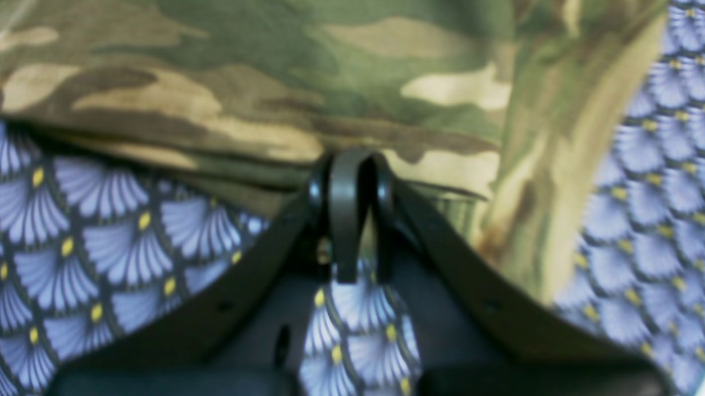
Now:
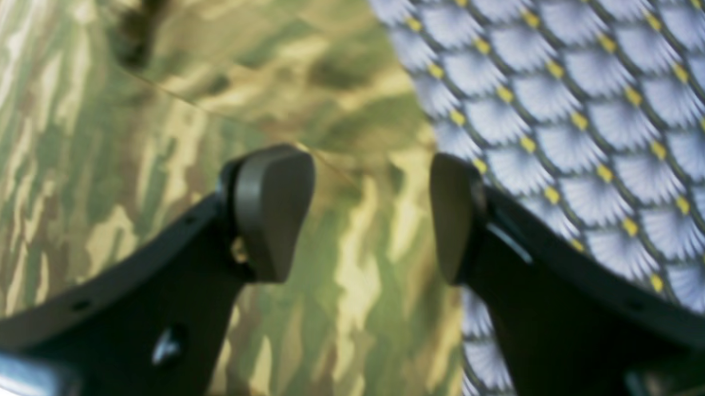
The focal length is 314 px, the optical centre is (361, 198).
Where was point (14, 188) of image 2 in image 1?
out of view
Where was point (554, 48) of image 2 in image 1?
out of view
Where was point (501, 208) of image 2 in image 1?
on the gripper
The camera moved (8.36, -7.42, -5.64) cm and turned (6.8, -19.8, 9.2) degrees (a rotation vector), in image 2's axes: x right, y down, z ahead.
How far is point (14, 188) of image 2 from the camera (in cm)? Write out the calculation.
Match in image 1: out of view, so can't triangulate
Depth ≈ 22.6 cm
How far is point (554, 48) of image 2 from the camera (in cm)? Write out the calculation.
Match in image 1: out of view, so can't triangulate
Depth ≈ 17.2 cm
